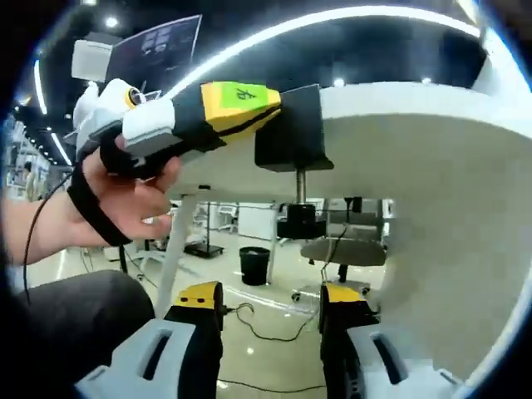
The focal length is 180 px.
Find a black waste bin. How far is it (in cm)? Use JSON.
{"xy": [253, 258], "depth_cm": 123.2}
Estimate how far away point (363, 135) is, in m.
0.117
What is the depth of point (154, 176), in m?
0.125
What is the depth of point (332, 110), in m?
0.100
